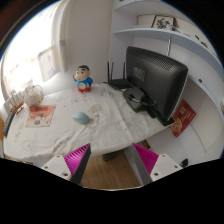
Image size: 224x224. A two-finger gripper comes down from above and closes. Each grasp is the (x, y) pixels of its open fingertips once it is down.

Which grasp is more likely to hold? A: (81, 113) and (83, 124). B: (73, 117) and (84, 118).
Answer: A

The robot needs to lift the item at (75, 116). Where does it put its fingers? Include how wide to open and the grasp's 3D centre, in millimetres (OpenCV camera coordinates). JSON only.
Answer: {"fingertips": [[80, 124], [87, 114]], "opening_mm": 81, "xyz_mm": [-156, 42, 467]}

